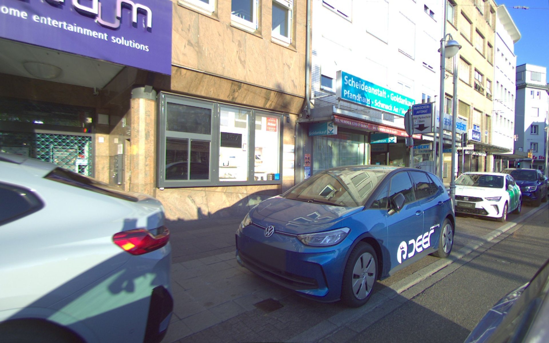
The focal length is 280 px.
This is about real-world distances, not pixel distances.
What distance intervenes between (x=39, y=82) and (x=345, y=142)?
10570 mm

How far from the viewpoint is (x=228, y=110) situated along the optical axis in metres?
8.10

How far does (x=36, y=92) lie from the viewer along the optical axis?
8.18 metres

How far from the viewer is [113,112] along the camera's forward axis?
369 inches

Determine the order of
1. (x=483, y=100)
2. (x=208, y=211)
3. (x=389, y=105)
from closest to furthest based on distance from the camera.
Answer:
(x=208, y=211)
(x=389, y=105)
(x=483, y=100)

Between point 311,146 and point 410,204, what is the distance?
621 centimetres

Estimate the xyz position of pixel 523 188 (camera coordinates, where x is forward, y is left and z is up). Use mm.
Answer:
(10058, -8948, -688)

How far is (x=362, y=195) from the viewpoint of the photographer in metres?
3.56

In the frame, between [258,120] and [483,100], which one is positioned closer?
[258,120]

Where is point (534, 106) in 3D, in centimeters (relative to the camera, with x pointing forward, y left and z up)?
(5033, -4670, 1056)

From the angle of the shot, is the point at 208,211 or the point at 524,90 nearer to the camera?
the point at 208,211

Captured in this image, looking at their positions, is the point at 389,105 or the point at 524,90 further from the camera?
the point at 524,90

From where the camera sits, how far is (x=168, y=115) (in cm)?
681

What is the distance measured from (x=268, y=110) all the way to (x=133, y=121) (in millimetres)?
3880

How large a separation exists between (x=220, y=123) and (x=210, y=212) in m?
2.39

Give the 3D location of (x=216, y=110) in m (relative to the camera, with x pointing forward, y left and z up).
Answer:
(7.63, 1.45, 1.50)

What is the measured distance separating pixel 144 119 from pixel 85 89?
4.14m

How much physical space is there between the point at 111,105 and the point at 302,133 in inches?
247

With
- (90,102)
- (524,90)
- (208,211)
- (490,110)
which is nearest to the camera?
(208,211)

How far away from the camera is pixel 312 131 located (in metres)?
9.75

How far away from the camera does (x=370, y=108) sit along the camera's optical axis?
12514 mm

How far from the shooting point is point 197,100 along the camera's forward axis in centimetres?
727

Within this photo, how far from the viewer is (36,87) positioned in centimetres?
817
